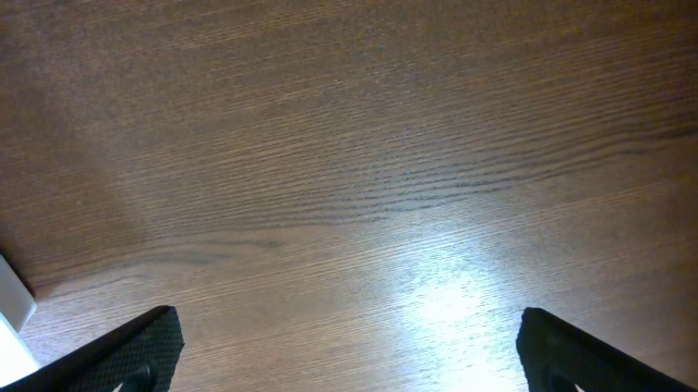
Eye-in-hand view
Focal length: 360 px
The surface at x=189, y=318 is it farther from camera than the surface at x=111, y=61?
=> Yep.
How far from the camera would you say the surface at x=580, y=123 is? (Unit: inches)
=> 9.1 inches.
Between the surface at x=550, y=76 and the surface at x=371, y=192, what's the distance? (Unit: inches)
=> 5.3 inches.
